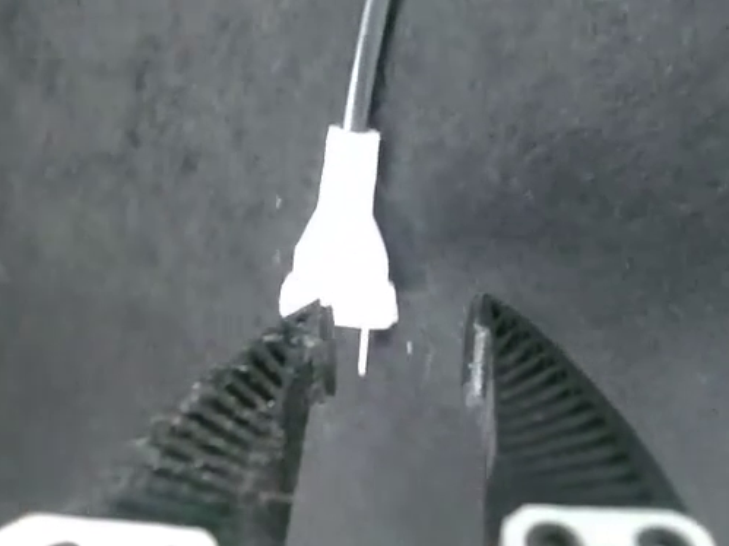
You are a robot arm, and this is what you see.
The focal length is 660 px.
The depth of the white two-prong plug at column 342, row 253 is 13.8 cm.
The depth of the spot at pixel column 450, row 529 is 18.0 cm.
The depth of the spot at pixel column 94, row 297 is 15.2 cm.
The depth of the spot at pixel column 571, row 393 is 10.3 cm.
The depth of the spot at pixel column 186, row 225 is 14.1 cm.
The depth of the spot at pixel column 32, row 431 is 17.2 cm.
